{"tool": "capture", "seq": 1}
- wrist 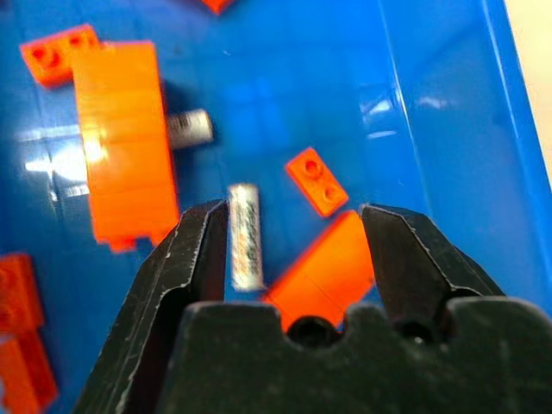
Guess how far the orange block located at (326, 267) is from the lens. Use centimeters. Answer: 14.4 cm
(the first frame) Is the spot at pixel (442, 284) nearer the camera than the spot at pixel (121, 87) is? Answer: Yes
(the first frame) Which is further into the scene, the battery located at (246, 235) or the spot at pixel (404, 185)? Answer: The spot at pixel (404, 185)
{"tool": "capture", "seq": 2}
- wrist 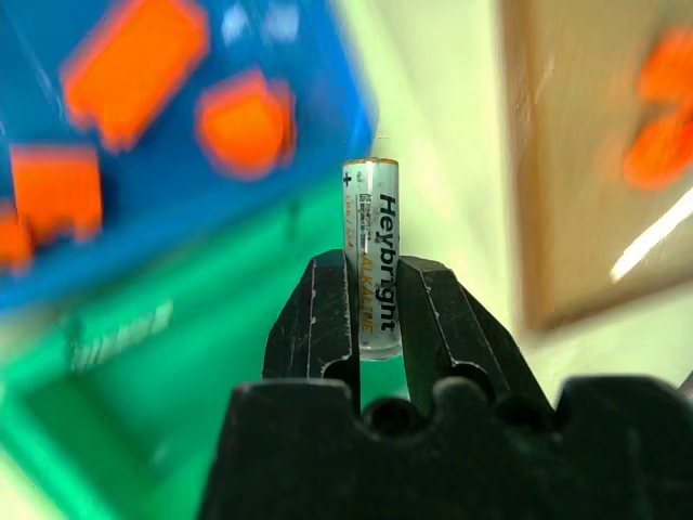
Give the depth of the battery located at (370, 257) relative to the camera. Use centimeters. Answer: 10.3 cm
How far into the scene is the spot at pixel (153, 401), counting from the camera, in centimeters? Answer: 19.8 cm
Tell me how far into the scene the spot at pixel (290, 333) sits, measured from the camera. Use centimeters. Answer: 7.1 cm
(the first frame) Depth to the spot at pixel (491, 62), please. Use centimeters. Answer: 12.7 cm
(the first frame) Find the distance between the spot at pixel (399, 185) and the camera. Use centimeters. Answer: 17.4 cm
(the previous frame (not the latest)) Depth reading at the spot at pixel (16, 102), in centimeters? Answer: 14.4 cm
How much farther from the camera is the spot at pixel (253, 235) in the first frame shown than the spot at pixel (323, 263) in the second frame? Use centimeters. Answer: 4.8 cm
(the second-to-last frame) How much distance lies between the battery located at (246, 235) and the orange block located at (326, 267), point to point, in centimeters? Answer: 3.7 cm
